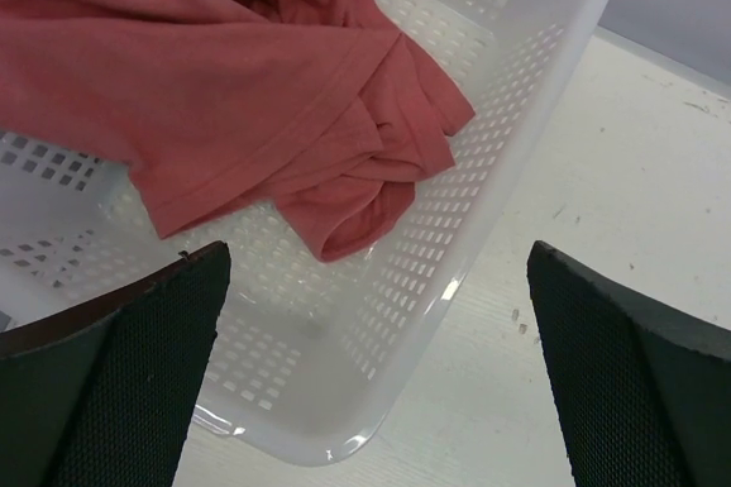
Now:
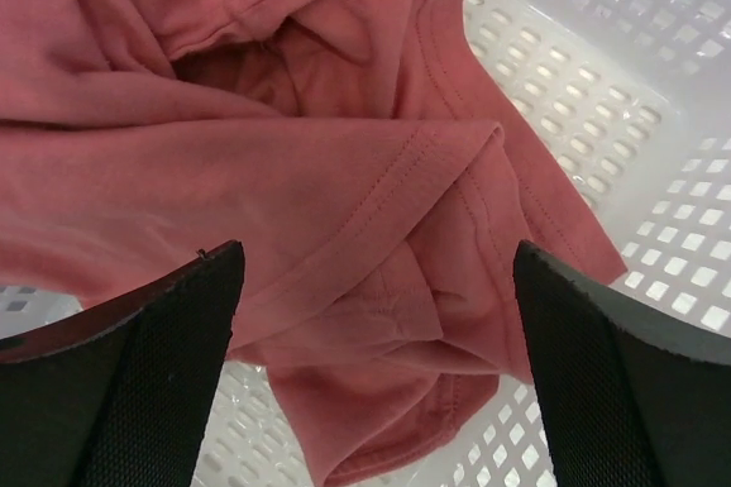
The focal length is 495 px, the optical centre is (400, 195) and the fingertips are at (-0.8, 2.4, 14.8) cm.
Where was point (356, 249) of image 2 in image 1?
[335, 97]
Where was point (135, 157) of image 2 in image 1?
[221, 38]
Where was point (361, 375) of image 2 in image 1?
[335, 189]
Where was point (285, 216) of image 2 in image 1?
[298, 78]
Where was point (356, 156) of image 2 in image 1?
[332, 43]
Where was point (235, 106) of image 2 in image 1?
[264, 19]
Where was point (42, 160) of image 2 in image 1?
[176, 36]
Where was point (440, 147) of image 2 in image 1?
[374, 40]
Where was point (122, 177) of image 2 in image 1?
[216, 51]
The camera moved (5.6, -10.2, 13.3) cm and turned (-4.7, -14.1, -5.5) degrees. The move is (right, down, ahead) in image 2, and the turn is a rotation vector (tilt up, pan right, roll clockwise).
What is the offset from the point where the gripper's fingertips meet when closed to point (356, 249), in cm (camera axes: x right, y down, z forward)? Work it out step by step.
In image 1: (335, 97)
Lens distortion: small
With the camera's turn undone = (335, 97) rotated by (4.7, 14.1, 5.5) degrees = (469, 54)
Parallax in y = 54 - 249 = -195 px
Pixels from centre = 54 - 195 = -141 px
Depth = (focal length * move down - pixels from centre * move ahead) / parallax = (495 * (-10.2) - (-141) * 13.3) / (-195) = (-5049 - (-1875.3)) / (-195) = -3173.7 / (-195) = 16.3 cm
Right of the camera = (x - centre x) * depth / focal length = (356 - 400) * 16.3 / 495 = -1.4 cm
Down from the camera = (y - centre y) * depth / focal length = (249 - 195) * 16.3 / 495 = 1.8 cm
From the fingertips = (right, down, depth) - fingertips = (-1.4, 1.8, 16.3) - (-0.8, 2.4, 14.8) = (-0.6, -0.6, 1.5) cm
Is that point where the fingertips would close? maybe
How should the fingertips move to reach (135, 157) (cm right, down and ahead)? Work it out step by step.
In image 1: (221, 38)
Lens distortion: small
With the camera's turn undone = (221, 38) rotated by (4.7, 14.1, 5.5) degrees = (364, -9)
Parallax in x = 364 - 135 = 229 px
Pixels from centre = 364 - 400 = -36 px
Depth = (focal length * move right - pixels from centre * move ahead) / parallax = (495 * 5.6 - (-36) * 13.3) / 229 = (2772 - (-478.8)) / 229 = 3250.8 / 229 = 14.2 cm
Right of the camera = (x - centre x) * depth / focal length = (135 - 400) * 14.2 / 495 = -7.6 cm
Down from the camera = (y - centre y) * depth / focal length = (157 - 195) * 14.2 / 495 = -1.1 cm
From the fingertips = (right, down, depth) - fingertips = (-7.6, -1.1, 14.2) - (-0.8, 2.4, 14.8) = (-6.8, -3.5, -0.6) cm
Is that point where the fingertips would close? no
